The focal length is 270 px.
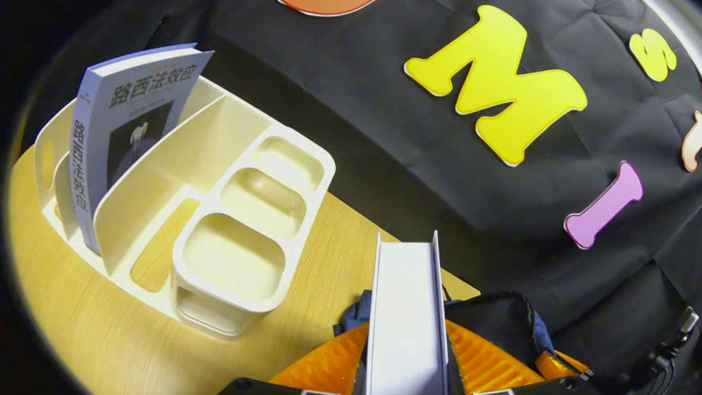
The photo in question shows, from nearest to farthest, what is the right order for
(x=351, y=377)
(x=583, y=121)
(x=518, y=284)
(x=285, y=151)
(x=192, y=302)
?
(x=351, y=377) → (x=192, y=302) → (x=285, y=151) → (x=583, y=121) → (x=518, y=284)

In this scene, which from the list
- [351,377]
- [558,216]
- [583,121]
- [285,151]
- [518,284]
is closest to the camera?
[351,377]

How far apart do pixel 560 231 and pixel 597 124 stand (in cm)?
33.5

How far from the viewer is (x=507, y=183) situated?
513 mm

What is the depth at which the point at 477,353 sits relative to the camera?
85 mm

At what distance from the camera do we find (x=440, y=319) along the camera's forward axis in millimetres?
104

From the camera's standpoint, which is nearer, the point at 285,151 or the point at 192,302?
the point at 192,302

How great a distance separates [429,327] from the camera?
0.103 metres

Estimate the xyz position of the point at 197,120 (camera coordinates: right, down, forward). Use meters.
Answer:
(-0.203, -0.113, 0.279)

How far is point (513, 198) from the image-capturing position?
1.711 ft

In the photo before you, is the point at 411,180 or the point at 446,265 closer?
the point at 411,180

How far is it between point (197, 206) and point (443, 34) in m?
0.581

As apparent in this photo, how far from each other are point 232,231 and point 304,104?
0.400m

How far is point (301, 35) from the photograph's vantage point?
46.5 cm

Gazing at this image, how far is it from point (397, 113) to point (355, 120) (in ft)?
0.286

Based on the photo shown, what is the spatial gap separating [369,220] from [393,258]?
50.0 cm

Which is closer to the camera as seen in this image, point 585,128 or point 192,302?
point 192,302

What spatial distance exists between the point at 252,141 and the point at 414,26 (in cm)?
41.9

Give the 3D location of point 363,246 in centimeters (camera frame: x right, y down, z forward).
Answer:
(2.5, 11.9, 54.9)

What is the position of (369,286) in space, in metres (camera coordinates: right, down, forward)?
(0.031, 0.190, 0.463)

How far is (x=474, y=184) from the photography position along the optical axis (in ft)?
1.759

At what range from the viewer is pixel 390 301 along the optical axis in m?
0.118

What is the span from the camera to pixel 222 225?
0.744ft
